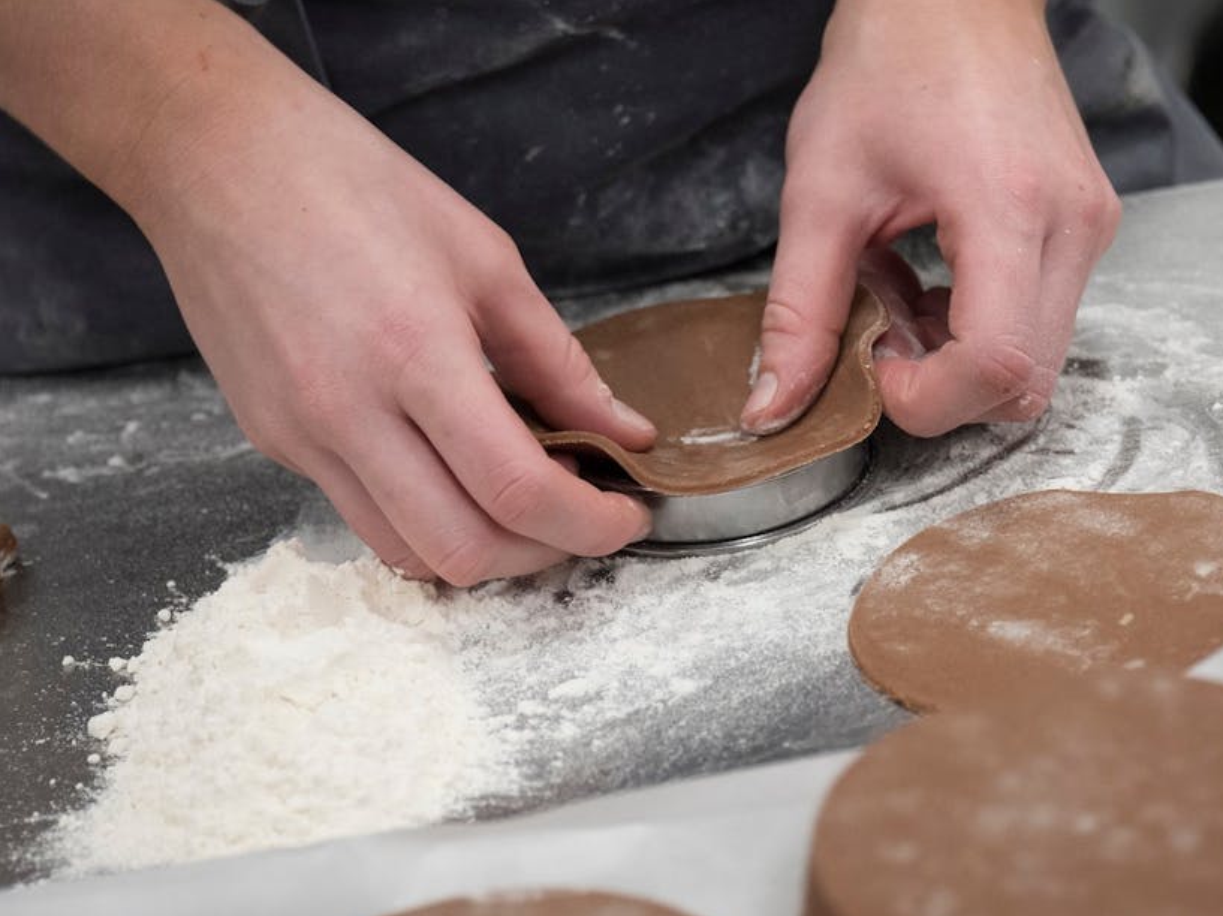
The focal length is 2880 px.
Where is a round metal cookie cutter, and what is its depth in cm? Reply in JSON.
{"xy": [747, 506], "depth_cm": 81.2}
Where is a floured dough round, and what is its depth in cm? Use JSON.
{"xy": [1103, 840], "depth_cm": 59.4}
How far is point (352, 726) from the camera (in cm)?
75.3
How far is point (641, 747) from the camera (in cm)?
73.7
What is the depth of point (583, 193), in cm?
97.2
